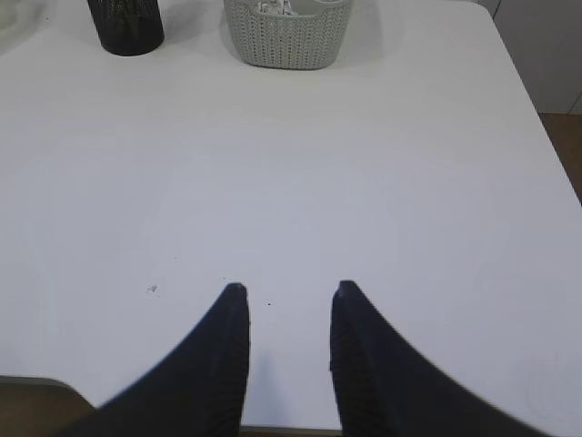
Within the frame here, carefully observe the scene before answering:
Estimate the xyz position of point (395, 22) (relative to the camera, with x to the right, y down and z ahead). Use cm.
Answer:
(14.2, -24.8, 62.4)

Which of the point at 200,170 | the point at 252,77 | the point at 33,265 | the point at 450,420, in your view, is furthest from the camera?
the point at 252,77

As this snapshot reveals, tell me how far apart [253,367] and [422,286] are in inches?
5.92

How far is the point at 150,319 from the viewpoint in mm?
344

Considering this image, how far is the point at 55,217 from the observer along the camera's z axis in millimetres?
400

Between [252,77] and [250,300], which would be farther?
[252,77]

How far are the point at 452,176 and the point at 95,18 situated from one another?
442 mm

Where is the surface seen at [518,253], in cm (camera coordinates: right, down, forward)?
(19.6, 4.5, 38.9)

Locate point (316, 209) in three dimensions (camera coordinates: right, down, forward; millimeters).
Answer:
(22, 8, 413)

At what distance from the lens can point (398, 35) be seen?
0.602 m

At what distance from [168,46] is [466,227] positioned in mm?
417

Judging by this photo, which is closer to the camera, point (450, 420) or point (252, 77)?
point (450, 420)

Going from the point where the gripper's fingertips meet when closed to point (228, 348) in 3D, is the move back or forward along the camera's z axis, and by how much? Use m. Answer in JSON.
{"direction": "back", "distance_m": 0.034}

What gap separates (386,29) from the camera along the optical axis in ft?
2.006

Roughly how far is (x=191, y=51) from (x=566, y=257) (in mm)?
470

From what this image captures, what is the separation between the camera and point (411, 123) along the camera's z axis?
0.492m

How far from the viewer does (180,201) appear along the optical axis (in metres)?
0.415

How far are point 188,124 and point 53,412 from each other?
0.290 m

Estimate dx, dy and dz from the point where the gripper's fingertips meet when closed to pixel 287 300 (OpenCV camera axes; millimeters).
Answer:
(-3, 54, 235)

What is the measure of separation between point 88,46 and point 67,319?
0.369 meters

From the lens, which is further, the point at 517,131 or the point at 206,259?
the point at 517,131

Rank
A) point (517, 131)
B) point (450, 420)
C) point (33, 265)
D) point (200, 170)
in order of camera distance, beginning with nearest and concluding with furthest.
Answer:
point (450, 420)
point (33, 265)
point (200, 170)
point (517, 131)

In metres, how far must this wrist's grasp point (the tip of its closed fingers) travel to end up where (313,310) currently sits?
0.239

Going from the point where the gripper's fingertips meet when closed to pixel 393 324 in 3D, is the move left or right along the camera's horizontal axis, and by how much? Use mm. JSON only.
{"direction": "right", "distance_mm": 79}

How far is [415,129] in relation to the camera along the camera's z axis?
0.485 m

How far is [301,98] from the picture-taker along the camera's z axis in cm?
51.4

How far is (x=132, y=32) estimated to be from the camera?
21.09 inches
